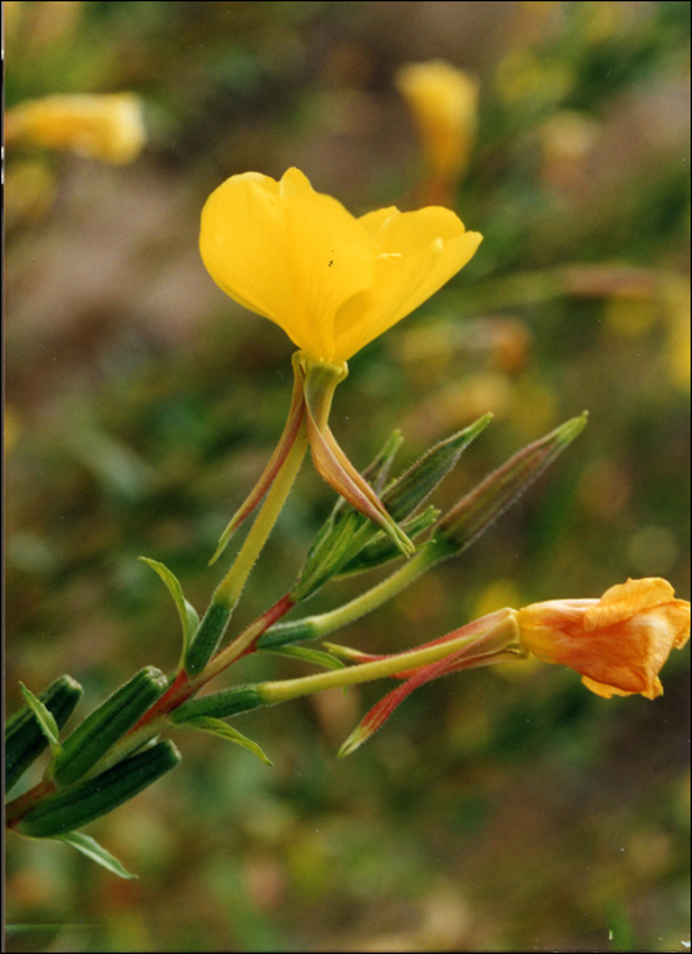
**Question:** Camera distance of the yellow flower at top edge near (326, 259) in centimetres? No need to be exact.
**Answer:** 17

**Question:** The surface at (367, 322): less than 40 centimetres from camera? (yes/no)
**Answer:** Yes

**Question:** How far into the scene is the surface at (192, 688), counting from the camera in centimetres? No need to be exact.
**Answer:** 19

**Question:** The surface at (544, 628) and the surface at (330, 303): distance in centimetres? No need to be exact.
**Answer:** 6

**Question:** I'd like the distance from the camera to the surface at (330, 303). Answer in centimetres. No need to be exact.
**Answer:** 17

